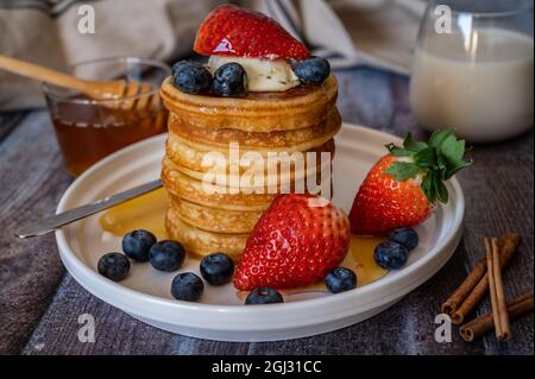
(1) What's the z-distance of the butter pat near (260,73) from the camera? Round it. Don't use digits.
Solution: Fifty centimetres.
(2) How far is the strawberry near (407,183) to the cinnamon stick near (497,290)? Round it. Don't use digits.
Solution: Seven centimetres.
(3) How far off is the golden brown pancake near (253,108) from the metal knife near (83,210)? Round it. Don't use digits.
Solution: Eleven centimetres.
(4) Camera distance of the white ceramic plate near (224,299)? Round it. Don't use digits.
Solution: Forty-nine centimetres.
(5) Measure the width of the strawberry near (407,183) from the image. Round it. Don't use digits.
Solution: Four centimetres.
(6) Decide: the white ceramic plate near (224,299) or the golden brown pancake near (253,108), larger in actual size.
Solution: The white ceramic plate.
